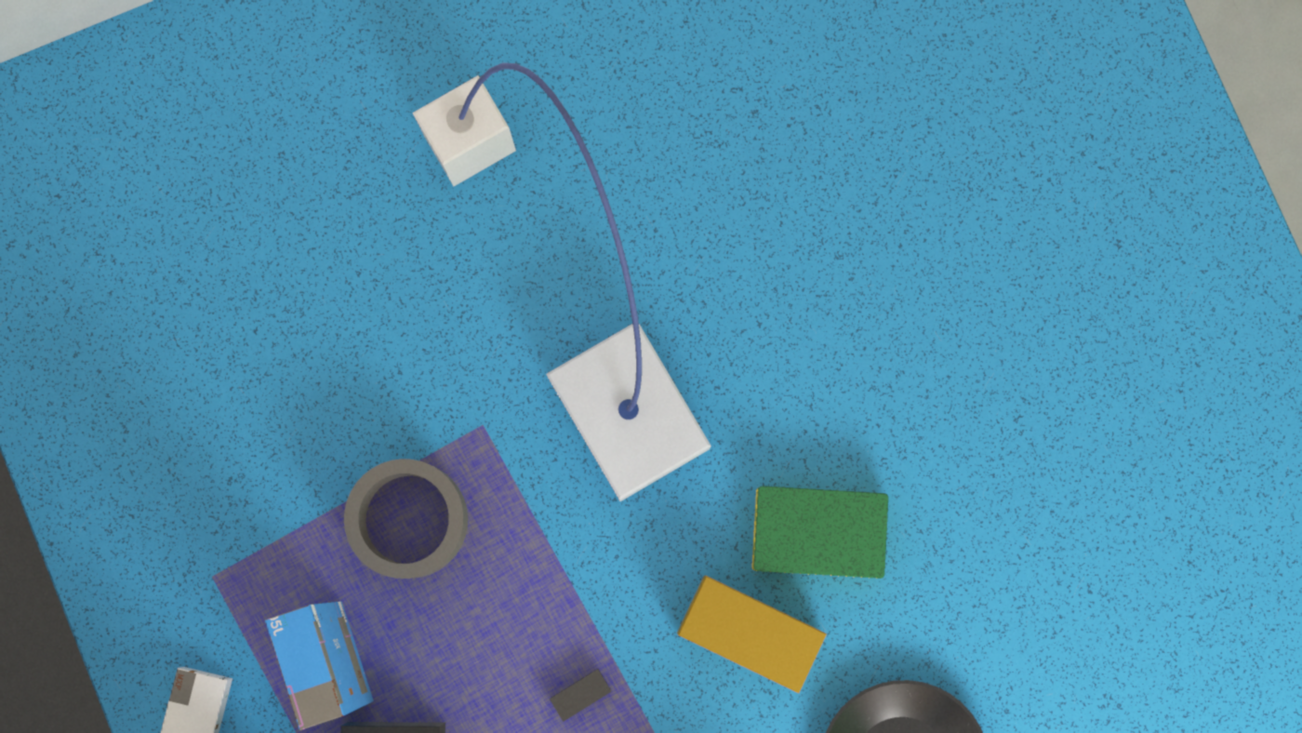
Prompt: Compute the depth of the sponge at (x=820, y=532) in camera coordinates. Answer in feet. Format: JSON
Response: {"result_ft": 5.7}

Prompt: Let me check the distance from the sponge at (x=820, y=532) to the block at (x=751, y=633). Answer in feet. Format: JSON
Response: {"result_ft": 0.3}

Prompt: What is the distance between the camera and point (x=407, y=622)? Answer in feet. Format: JSON
Response: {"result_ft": 5.8}

Prompt: What distance separates point (x=547, y=589) from point (x=76, y=137)? Answer in feet. Format: JSON
Response: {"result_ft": 1.9}

Prompt: Looking at this photo, what's the depth of the block at (x=751, y=633)? Answer in feet. Format: JSON
Response: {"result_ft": 5.6}

Prompt: If I'm looking through this camera, how far away is point (x=875, y=536)? Answer in feet. Format: JSON
Response: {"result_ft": 5.7}

Prompt: Looking at this photo, what's the depth of point (x=937, y=725)? Answer in feet. Format: JSON
Response: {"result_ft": 5.8}

